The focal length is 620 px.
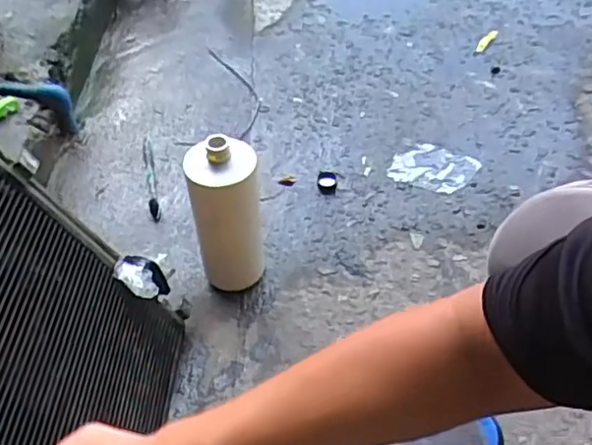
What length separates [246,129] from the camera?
40.32 inches

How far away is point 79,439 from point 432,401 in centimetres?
23.1

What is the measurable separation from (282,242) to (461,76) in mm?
471

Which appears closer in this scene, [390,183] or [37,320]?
[37,320]

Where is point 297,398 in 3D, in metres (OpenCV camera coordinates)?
(0.001, 0.102, 0.364)

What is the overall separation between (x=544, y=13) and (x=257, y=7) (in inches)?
21.85

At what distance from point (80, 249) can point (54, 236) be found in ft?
0.107

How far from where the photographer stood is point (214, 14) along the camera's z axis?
4.134 feet

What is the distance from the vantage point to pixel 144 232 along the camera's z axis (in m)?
0.881

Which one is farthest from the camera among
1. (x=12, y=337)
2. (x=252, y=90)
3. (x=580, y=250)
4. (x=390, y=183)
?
(x=252, y=90)

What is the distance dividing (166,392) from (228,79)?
0.594 meters

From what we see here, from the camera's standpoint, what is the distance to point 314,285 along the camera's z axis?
809 mm

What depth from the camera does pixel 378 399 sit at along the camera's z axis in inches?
13.83

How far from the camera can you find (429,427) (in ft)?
1.163

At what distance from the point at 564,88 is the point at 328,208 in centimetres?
46.6

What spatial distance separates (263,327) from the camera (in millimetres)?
766

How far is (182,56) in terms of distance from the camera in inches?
46.19

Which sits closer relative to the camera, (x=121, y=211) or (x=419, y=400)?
(x=419, y=400)

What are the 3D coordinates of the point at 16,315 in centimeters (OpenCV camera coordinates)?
(-24.3, 8.1, 54.2)

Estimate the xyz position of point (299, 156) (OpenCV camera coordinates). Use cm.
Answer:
(0.5, -10.3, 96.8)

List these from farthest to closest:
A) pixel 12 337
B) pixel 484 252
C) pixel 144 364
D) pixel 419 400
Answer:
pixel 484 252
pixel 144 364
pixel 12 337
pixel 419 400

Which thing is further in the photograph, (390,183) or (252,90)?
(252,90)

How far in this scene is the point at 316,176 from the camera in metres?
0.934
